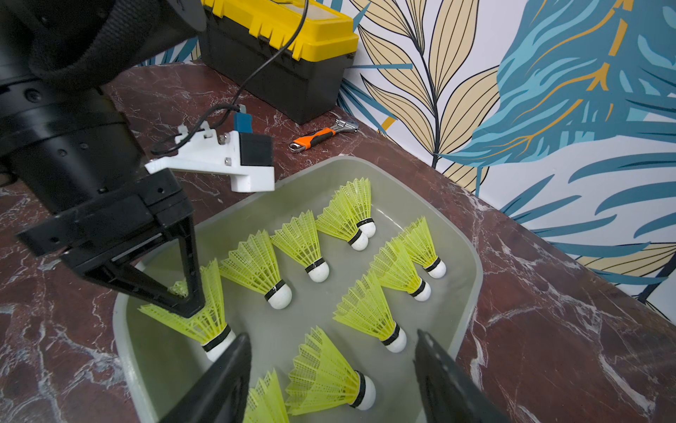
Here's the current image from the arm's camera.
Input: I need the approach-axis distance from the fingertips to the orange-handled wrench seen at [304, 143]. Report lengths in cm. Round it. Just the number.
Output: 41
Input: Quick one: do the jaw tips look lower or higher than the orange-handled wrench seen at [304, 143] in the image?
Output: lower
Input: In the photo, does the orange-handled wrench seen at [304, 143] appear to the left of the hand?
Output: yes
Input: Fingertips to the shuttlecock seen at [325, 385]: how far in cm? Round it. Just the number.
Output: 13
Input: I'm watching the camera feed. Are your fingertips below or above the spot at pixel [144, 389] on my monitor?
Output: above
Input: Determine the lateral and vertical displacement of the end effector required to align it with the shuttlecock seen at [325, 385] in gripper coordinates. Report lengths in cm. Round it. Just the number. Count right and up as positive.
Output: -1, -12
